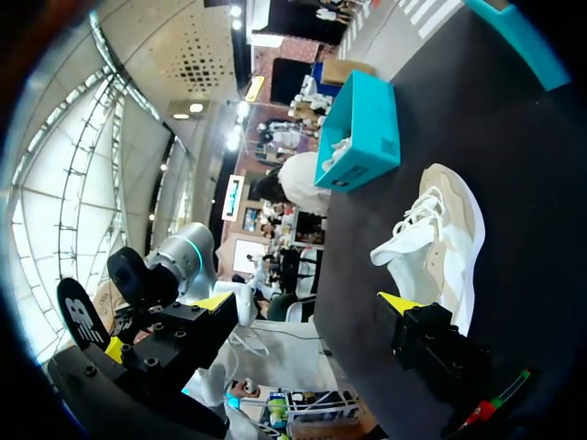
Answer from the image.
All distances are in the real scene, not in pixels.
Straight-line distance, the spot at <368, 82> to the spot at <330, 338>: 36.1 in.
The distance between the camera and the spot at <313, 335> comes out to 34.0 in.
As the crow flies, the spot at <208, 206> to the spot at <294, 346> is 275.8 in.
Along the camera's viewing axis, the spot at <180, 107> is 185.2 in out.
The spot at <368, 82> lies at roughly 16.9 in from the camera.
The camera sees the spot at <330, 338> at a depth of 26.9 in.
